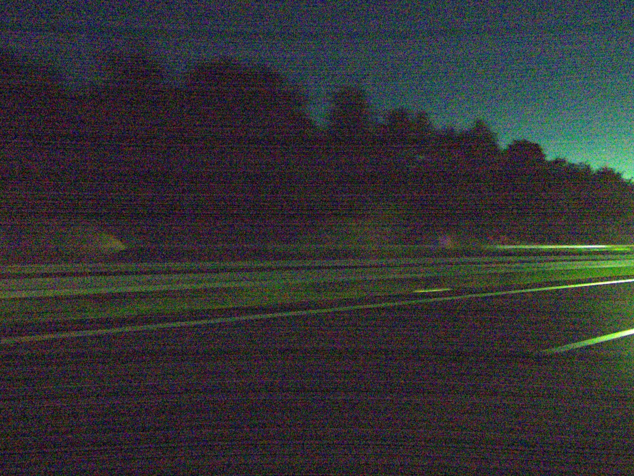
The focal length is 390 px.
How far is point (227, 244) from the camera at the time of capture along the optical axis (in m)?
28.3

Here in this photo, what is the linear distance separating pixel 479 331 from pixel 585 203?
80621mm

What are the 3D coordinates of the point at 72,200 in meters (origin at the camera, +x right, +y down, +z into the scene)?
(-17.18, -2.55, 27.22)

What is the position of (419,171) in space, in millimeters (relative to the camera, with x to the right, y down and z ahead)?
(12602, -7865, 48556)

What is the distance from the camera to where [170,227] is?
30.5 metres

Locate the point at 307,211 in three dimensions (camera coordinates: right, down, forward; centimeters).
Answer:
(-94, -245, 3803)

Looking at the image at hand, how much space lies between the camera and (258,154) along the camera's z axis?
109 feet

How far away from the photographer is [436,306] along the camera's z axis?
888cm

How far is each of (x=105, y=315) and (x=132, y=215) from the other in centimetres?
2446

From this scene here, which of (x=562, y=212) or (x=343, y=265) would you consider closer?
(x=343, y=265)

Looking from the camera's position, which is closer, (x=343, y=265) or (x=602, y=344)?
(x=602, y=344)

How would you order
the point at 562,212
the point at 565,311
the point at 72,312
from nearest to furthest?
the point at 72,312 → the point at 565,311 → the point at 562,212

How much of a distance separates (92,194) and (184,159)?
731 centimetres

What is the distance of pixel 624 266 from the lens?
19.6 m

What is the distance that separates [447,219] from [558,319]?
42.6m

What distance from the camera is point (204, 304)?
26.9ft

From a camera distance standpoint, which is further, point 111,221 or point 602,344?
point 111,221

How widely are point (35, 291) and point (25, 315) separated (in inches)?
24.0

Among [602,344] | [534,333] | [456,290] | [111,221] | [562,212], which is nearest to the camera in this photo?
[602,344]

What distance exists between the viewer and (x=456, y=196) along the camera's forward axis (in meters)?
47.5

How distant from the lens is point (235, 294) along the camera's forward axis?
872 cm

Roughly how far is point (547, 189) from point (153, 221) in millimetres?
62800

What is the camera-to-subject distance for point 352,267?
11.0 m
